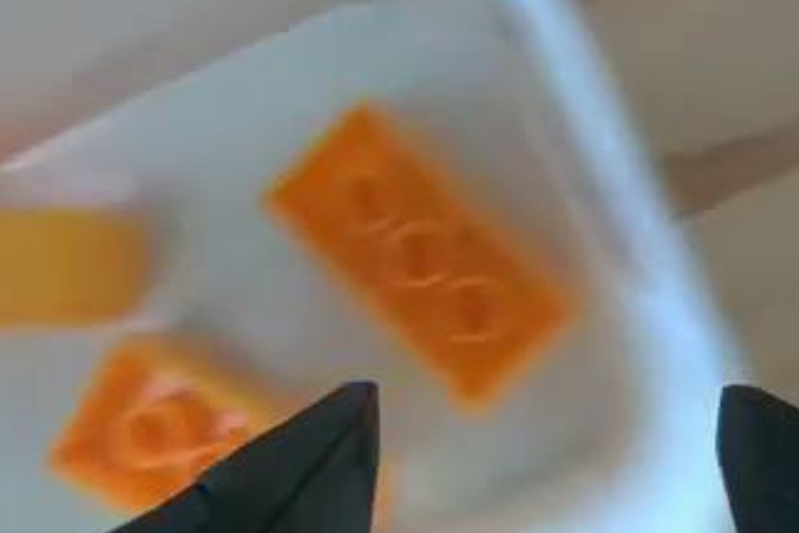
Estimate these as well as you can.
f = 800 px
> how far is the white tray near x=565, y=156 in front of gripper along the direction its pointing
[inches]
3.7 inches more.
